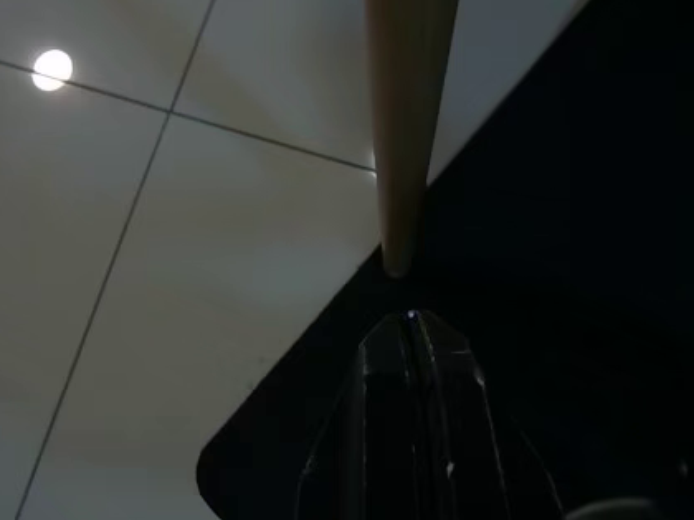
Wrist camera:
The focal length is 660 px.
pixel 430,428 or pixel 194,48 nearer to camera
Pixel 430,428
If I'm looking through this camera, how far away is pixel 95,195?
80 centimetres
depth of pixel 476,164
68 centimetres
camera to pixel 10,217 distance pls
82 centimetres
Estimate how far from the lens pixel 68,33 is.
85 centimetres
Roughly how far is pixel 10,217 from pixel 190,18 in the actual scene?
33 centimetres
